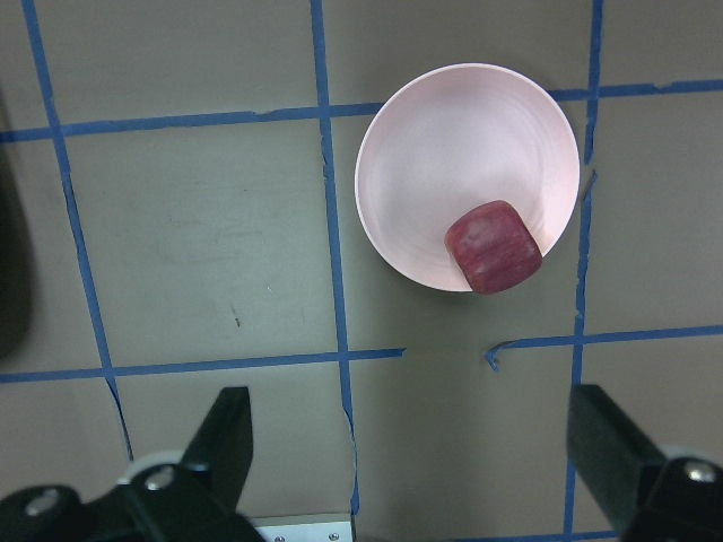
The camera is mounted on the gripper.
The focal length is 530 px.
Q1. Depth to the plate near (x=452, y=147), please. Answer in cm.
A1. roughly 47.4 cm

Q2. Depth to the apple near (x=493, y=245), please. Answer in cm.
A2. roughly 42.8 cm

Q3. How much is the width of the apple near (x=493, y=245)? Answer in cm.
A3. roughly 6.3 cm

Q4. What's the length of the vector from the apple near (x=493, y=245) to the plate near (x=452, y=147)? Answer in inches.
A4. roughly 4.1 in

